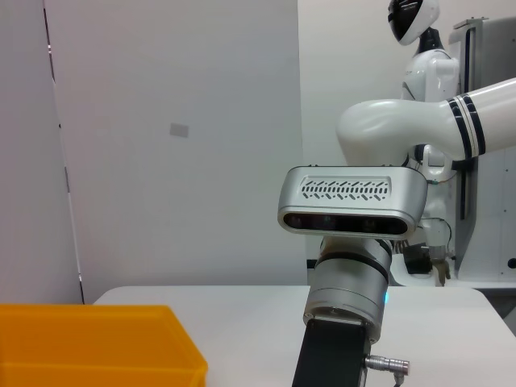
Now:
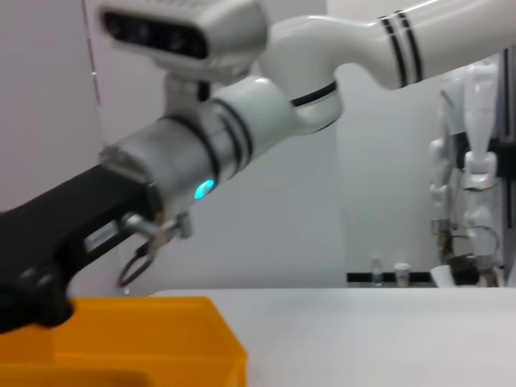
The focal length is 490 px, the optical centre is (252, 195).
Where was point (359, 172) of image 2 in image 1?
[320, 159]
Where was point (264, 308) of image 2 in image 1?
[224, 306]
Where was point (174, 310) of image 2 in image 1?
[131, 319]
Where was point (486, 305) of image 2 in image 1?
[443, 307]
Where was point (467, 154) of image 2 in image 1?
[425, 147]
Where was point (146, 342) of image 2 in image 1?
[99, 351]
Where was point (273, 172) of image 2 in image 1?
[237, 166]
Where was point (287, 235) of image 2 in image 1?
[249, 230]
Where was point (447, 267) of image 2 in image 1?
[401, 256]
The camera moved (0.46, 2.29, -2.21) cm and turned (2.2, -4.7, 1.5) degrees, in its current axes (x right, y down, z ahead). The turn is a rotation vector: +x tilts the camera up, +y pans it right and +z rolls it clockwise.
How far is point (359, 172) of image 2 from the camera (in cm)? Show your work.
Same point in image 1: (320, 159)
Lens distortion: small
Without the rotation = (320, 159) rotated by (-2.2, 4.7, -1.5) degrees = (361, 175)
Shift in y = 175 - 172 = 3 px, too small to triangulate
Depth ≈ 285.3 cm
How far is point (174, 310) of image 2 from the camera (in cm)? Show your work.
Same point in image 1: (131, 319)
Lens distortion: small
Without the rotation = (131, 319) rotated by (-2.2, 4.7, -1.5) degrees = (175, 340)
Shift in y = 340 - 310 = 30 px
Pixels from centre = 340 - 195 = 145 px
Depth = (focal length * move down - pixels from centre * move ahead) / shift = (490 * 2.29 - 145 * (-2.21)) / 30 = (1122.1 - (-320.45)) / 30 = 1442.55 / 30 = 48.1 cm
